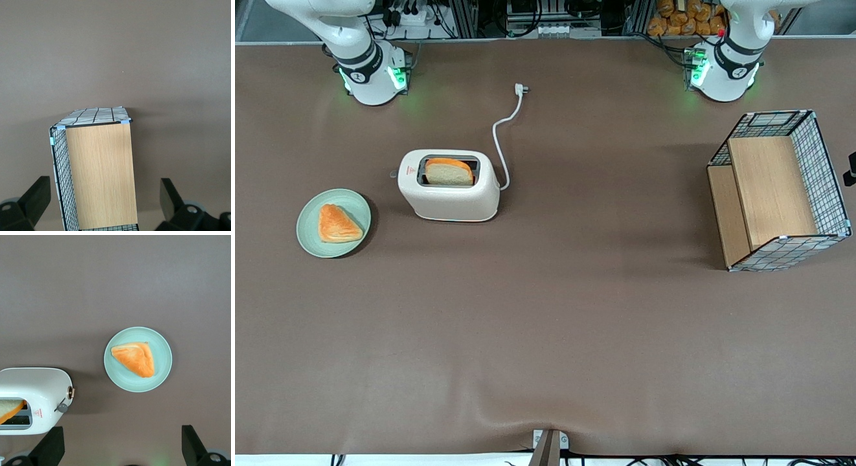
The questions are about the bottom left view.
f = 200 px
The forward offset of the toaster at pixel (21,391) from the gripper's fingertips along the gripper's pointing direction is 0.305m.
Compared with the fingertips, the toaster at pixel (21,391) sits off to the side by 0.265m left.
